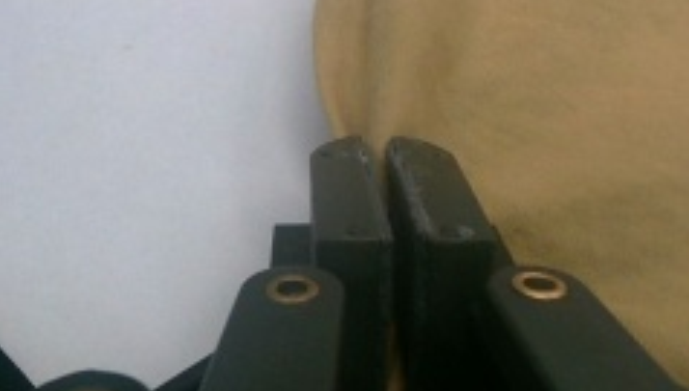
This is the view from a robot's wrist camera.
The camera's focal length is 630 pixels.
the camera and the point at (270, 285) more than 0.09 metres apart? no
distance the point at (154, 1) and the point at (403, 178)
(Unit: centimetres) 8.6 centimetres
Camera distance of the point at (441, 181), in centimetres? 9.1 centimetres
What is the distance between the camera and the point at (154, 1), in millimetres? 146 millimetres
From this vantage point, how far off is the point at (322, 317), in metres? 0.068 metres
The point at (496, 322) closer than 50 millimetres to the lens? no
